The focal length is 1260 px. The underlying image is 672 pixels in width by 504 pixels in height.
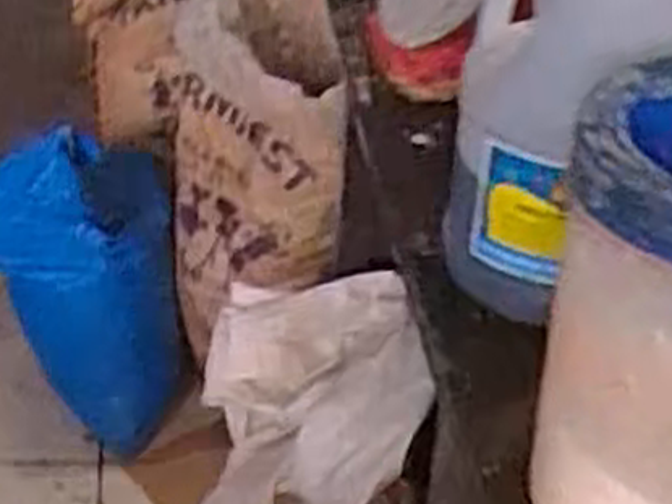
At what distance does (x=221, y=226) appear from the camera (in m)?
1.691

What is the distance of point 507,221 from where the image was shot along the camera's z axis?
864 mm

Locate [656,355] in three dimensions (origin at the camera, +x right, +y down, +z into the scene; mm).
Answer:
(145, 48, 624)

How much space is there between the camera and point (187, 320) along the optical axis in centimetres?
180.2

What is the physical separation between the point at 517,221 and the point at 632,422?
0.772ft

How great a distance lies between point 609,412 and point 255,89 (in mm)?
1022

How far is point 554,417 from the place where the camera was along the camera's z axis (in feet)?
2.233

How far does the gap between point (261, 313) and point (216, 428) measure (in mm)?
401

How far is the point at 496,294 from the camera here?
0.898 meters

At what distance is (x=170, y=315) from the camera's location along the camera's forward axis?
71.95 inches

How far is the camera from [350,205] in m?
1.454

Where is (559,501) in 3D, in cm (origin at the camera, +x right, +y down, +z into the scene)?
(11.6, 13.3, 70.4)

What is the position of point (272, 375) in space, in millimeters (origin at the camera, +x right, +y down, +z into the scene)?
(-71, 137, 1418)

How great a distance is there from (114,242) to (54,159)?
0.139 metres

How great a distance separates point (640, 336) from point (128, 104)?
1.480 m

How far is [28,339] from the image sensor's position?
1894 mm

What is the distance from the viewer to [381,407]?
1.274 meters
